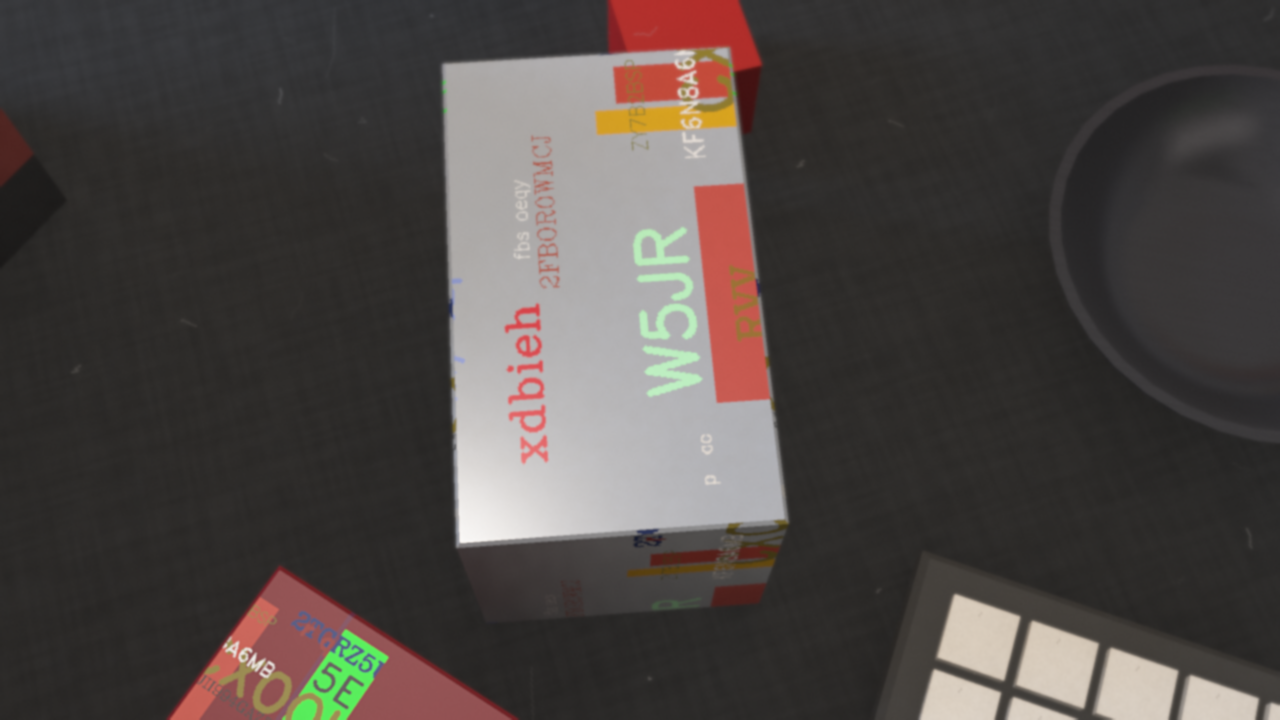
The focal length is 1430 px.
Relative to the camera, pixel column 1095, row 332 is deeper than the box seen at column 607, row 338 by 4.9 centimetres.
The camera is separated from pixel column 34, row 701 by 34.7 centimetres.
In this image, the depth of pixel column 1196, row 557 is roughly 36.4 centimetres.
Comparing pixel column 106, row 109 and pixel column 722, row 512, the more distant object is pixel column 106, row 109.
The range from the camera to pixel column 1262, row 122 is 39.5 centimetres.
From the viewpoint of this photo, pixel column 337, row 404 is 37.8 centimetres away.
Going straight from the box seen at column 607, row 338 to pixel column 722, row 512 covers 4.6 centimetres.
